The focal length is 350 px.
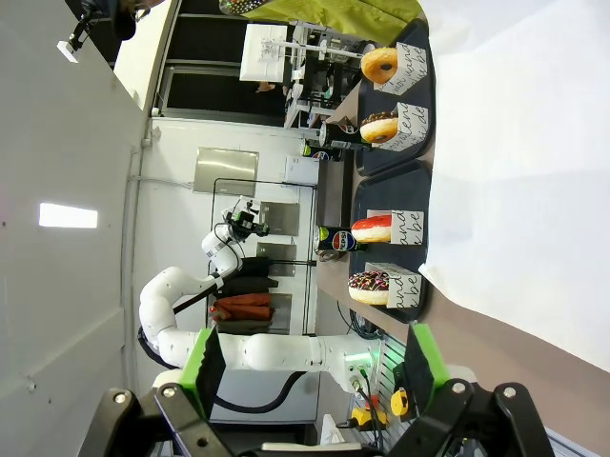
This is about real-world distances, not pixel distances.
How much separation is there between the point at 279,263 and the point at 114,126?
247.3 cm

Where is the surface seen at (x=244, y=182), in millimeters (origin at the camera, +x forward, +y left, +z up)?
(4177, 755, 654)

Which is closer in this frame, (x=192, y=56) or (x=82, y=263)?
(x=82, y=263)

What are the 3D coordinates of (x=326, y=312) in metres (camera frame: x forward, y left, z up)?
(3.987, -0.244, -0.913)

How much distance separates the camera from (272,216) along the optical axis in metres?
4.164

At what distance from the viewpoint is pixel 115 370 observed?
3244 millimetres

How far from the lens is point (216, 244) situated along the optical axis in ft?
4.015

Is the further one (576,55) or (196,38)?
(196,38)

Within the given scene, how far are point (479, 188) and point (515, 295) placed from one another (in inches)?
5.05

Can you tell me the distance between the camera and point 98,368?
2831 millimetres

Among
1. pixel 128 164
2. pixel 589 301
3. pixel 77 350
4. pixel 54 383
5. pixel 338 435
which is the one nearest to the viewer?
pixel 589 301

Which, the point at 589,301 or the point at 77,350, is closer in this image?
the point at 589,301

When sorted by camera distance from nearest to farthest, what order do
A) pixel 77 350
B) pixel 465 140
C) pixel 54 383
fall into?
pixel 465 140, pixel 54 383, pixel 77 350

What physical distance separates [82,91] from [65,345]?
6.857ft

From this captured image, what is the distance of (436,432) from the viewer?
78 millimetres

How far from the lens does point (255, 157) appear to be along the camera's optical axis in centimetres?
419.0

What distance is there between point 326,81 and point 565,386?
8.753ft

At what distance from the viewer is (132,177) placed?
3649 millimetres

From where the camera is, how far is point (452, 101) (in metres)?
0.388

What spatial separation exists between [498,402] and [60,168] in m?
2.872

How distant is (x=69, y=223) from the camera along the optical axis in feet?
7.716

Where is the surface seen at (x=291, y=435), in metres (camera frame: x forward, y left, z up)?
(4.498, 0.214, -2.957)

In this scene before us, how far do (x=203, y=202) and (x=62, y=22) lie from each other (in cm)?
271.4
